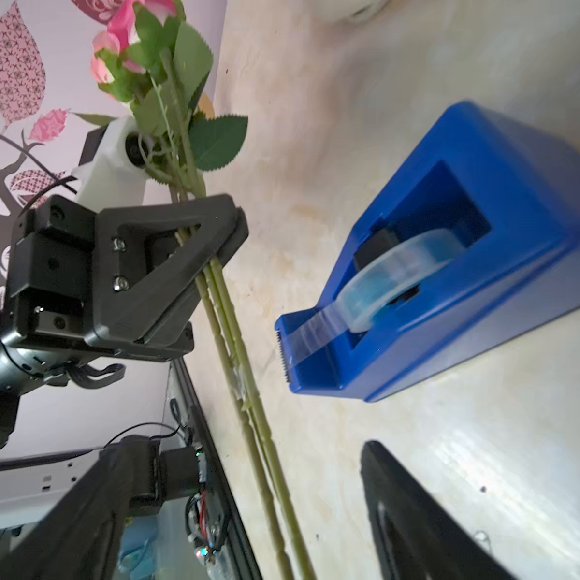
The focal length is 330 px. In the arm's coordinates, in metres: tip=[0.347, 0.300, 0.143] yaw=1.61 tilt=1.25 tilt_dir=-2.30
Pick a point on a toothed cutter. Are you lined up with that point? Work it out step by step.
Toothed cutter: pixel (286, 357)
Where the gripper would land if it went straight down: (509, 434)
Gap right in the picture ≈ -0.075 m
Gap up in the picture ≈ 0.033 m
Picture right, in the arm's axes = (cos(yaw), sin(yaw)) = (cos(1.61), sin(1.61)) = (-0.039, 0.999)
Picture up, in the arm's axes = (-sin(yaw), cos(yaw)) = (-0.999, -0.039)
Move = gap right * picture right + gap up * picture up = -0.075 * (-0.039, 0.999) + 0.033 * (-0.999, -0.039) = (-0.030, -0.076) m
New position = tip + move = (0.347, 0.300) + (-0.030, -0.076) = (0.317, 0.224) m
Length of the move = sqrt((-0.030)^2 + (-0.076)^2) = 0.082 m
Lined up (within 0.02 m)? 0.082 >= 0.02, so no
